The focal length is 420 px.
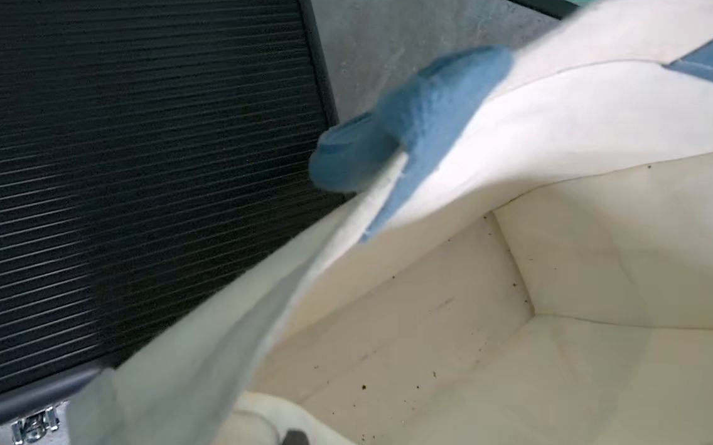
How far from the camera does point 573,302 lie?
1.251ft

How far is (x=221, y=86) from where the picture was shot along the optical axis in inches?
8.47

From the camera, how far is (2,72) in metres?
0.158

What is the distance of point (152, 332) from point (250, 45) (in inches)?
5.99

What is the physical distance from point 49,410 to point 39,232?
3.12 inches

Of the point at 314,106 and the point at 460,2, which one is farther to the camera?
the point at 460,2

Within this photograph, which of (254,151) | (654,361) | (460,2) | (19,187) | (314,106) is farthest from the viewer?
(460,2)

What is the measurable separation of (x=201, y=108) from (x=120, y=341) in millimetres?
116

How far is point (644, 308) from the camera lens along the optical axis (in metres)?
0.347

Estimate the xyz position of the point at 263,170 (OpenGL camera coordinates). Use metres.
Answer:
(-0.053, 0.027, -0.226)

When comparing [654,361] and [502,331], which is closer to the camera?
[654,361]

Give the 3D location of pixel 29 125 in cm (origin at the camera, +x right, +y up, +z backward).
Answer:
(-14.7, 4.1, -16.3)

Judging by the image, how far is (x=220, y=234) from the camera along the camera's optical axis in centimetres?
21.1

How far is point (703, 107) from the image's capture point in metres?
0.213

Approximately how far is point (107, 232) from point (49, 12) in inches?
3.98

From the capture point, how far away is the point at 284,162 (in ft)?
0.766

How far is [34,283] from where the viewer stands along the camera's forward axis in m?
0.162

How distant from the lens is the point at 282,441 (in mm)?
87

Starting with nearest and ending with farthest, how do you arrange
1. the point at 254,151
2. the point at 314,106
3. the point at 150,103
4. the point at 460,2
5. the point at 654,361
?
the point at 150,103, the point at 254,151, the point at 314,106, the point at 654,361, the point at 460,2

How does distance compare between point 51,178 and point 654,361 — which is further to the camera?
point 654,361

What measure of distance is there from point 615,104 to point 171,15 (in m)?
0.212

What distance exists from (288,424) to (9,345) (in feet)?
0.493

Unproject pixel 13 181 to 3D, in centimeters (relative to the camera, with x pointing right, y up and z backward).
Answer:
(-15.1, 1.7, -15.9)
